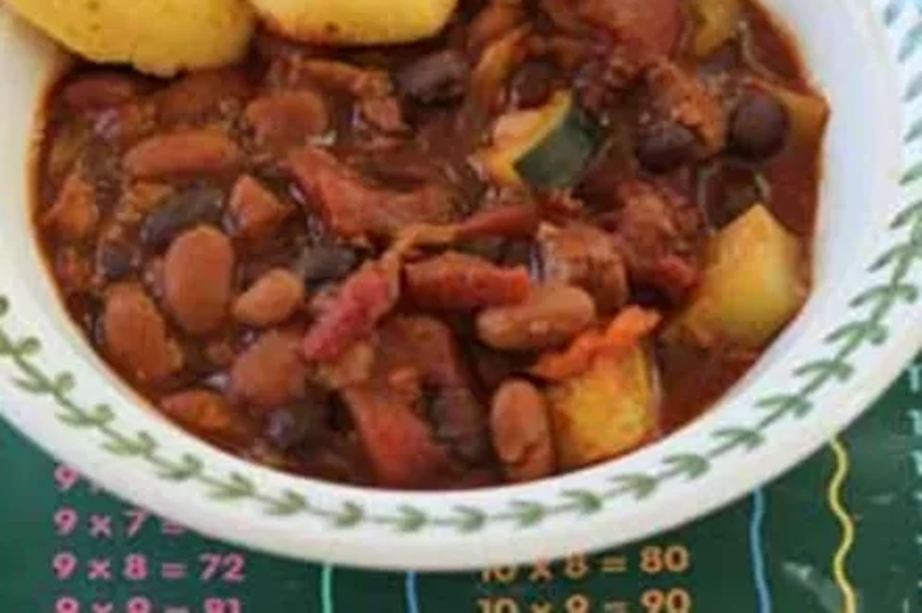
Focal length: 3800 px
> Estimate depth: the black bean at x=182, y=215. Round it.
21 inches
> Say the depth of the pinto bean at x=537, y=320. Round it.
21 inches
